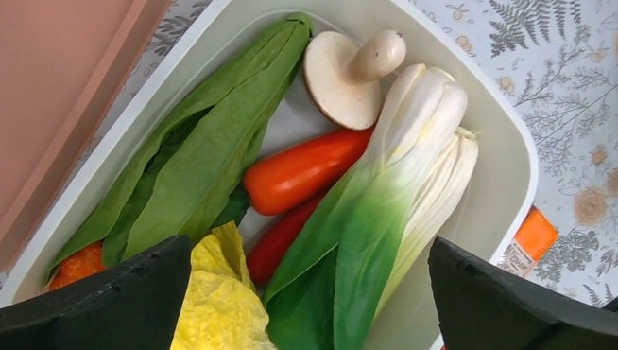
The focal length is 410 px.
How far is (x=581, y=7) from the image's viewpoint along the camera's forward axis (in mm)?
405

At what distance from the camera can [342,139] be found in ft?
1.071

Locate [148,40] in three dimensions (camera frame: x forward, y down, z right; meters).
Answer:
(0.327, -0.107, -0.127)

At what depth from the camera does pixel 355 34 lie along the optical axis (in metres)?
0.337

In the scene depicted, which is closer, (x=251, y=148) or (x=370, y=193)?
(x=370, y=193)

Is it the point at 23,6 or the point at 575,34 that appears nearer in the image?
the point at 23,6

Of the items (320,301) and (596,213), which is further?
(596,213)

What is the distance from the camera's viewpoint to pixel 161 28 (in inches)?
13.00

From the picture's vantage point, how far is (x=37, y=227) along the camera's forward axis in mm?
314

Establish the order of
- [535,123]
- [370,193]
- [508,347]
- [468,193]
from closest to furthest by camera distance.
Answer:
[508,347], [370,193], [468,193], [535,123]

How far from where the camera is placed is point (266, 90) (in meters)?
0.302

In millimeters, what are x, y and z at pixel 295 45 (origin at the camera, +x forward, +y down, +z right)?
(313, -98, -10)

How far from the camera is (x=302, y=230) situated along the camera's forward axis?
11.71 inches

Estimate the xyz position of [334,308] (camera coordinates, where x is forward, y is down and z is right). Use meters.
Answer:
(0.261, 0.087, 0.016)

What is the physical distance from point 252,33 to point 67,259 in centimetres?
21.0

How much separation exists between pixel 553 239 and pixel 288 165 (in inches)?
10.36

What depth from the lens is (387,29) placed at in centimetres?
29.0

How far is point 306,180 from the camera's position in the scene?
315 millimetres

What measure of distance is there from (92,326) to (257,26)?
281 millimetres

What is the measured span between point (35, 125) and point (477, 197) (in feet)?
1.160

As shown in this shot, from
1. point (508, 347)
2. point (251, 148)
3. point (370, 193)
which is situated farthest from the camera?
point (251, 148)

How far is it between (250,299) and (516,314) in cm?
22.1

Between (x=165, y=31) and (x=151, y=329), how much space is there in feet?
0.914
